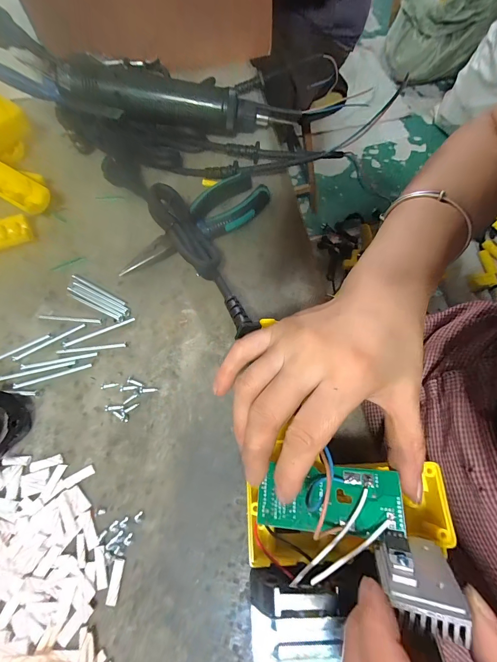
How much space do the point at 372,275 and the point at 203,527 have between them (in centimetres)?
20.2

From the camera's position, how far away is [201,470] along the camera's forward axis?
0.215 metres

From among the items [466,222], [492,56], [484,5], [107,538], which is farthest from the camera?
[484,5]

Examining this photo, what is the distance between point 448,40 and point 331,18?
1.298 metres

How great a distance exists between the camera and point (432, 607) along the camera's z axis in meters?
0.123

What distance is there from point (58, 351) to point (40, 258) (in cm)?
10.9

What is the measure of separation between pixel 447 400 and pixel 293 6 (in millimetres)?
897

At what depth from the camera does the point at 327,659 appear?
149 mm

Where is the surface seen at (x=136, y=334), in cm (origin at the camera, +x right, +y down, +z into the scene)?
(-9.7, 0.3, 26.0)

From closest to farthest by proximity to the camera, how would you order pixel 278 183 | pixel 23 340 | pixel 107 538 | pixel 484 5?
pixel 107 538
pixel 23 340
pixel 278 183
pixel 484 5

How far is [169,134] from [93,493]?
0.356 m

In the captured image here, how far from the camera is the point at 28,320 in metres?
0.273

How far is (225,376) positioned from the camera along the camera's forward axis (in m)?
0.194

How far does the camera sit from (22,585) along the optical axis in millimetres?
187

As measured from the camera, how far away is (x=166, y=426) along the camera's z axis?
0.751 ft

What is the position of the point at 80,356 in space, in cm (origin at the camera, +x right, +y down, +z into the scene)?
(-14.1, 2.1, 25.2)

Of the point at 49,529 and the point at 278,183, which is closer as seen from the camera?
the point at 49,529

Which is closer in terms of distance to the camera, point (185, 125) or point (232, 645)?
point (232, 645)

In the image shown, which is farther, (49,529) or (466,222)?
(466,222)

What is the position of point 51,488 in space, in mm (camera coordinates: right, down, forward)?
(-139, 111, 213)

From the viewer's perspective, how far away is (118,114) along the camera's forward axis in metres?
0.322

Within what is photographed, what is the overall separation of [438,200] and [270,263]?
0.461ft

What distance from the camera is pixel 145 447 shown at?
0.735ft
